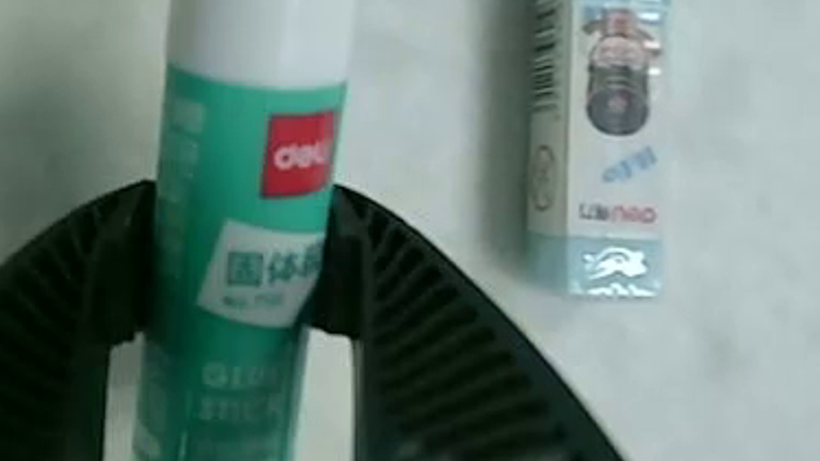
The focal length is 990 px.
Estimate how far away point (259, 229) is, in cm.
11.4
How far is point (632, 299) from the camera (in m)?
0.16
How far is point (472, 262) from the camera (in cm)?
15.6
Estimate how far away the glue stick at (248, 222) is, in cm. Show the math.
Actual size ≈ 2.1 cm
Edge pixels: (154, 214), (325, 229)
Size in the image = √((325 − 154)² + (229 − 214)²) = 172 px
Distance from the camera = focal length × actual size / size in the image = 990 × 2.1 / 172 = 12.1 cm
